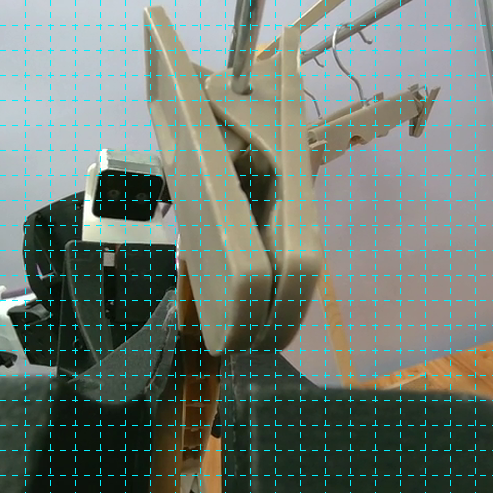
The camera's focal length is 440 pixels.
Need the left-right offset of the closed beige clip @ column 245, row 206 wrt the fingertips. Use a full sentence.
The arm's lateral step to align the jaws with the closed beige clip @ column 245, row 206 is 0.9 cm to the right.
